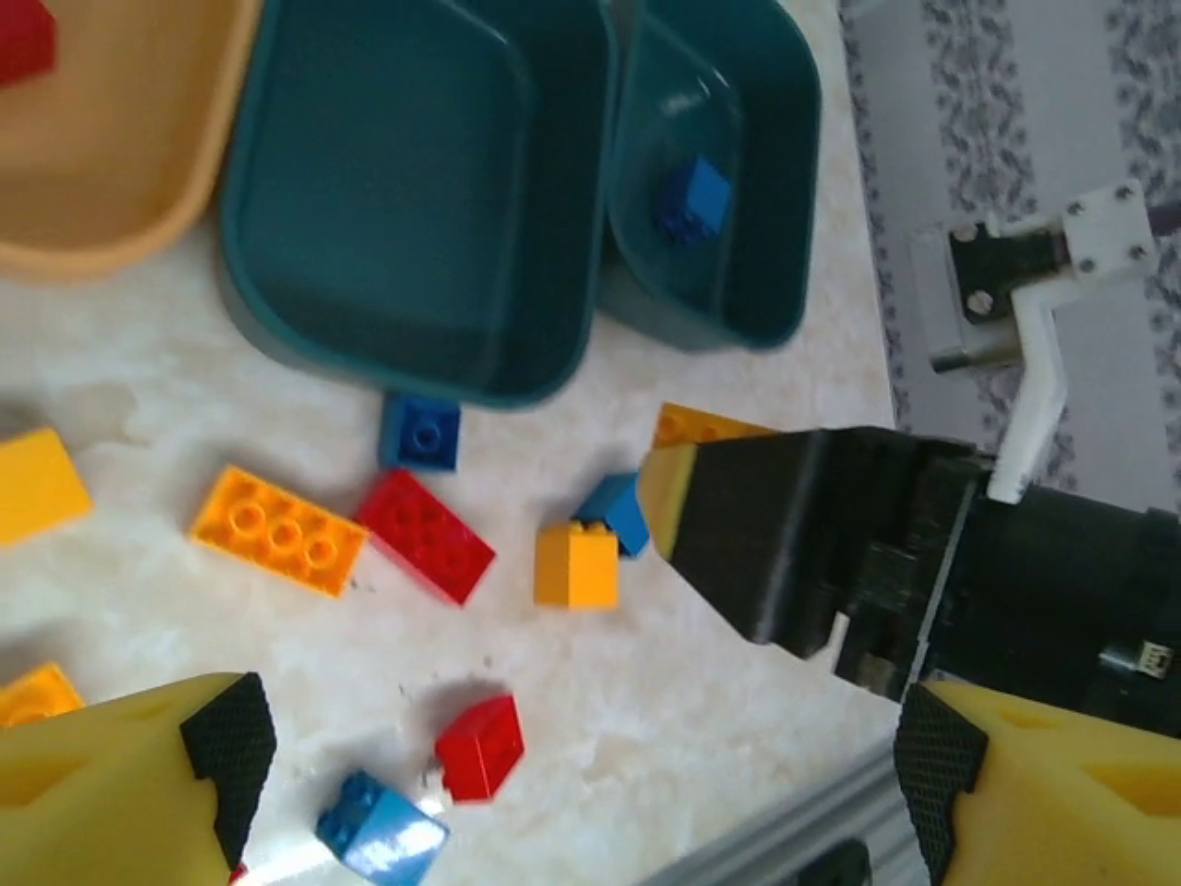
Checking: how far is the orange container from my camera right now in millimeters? 286mm.
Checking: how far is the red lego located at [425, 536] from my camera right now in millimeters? 333mm.
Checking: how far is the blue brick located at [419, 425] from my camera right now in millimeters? 336mm.
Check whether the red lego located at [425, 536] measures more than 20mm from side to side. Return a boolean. True
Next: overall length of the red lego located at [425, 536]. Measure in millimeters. 66mm.
